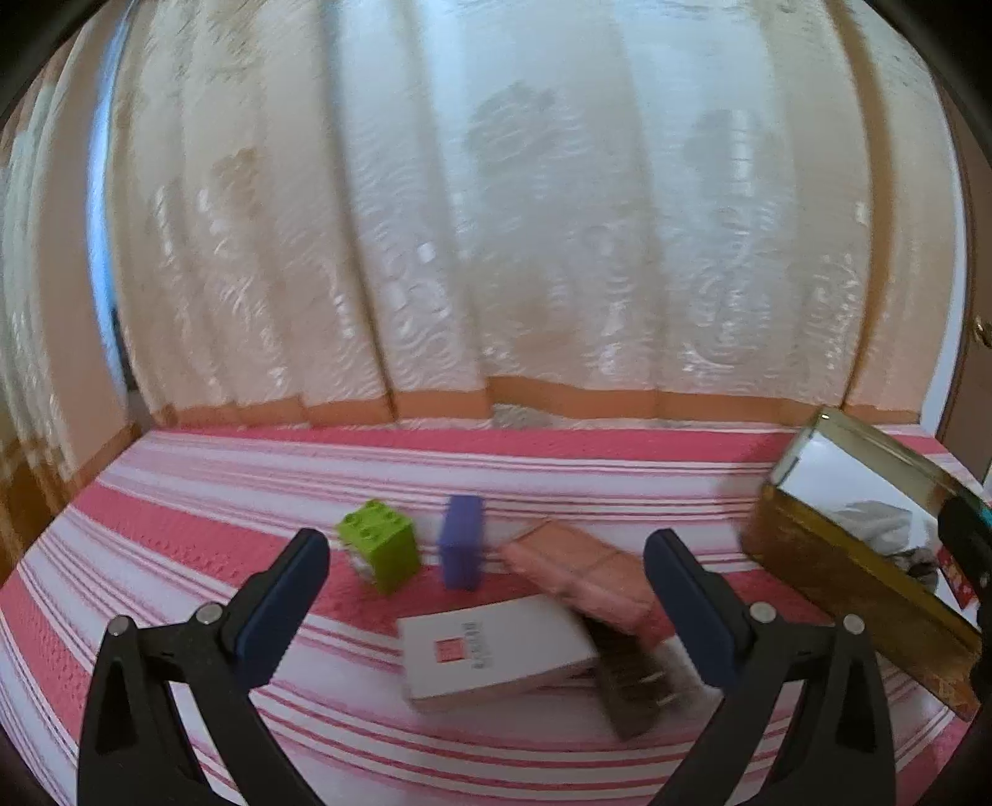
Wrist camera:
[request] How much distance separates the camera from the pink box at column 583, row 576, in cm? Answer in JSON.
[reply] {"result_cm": 15.4}
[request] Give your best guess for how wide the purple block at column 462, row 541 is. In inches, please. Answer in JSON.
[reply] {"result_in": 0.9}
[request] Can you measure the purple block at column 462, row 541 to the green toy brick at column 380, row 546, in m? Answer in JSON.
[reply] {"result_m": 0.041}
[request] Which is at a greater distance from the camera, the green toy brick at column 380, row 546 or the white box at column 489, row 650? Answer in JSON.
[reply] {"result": "green toy brick"}
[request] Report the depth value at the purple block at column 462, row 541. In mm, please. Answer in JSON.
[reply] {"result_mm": 178}
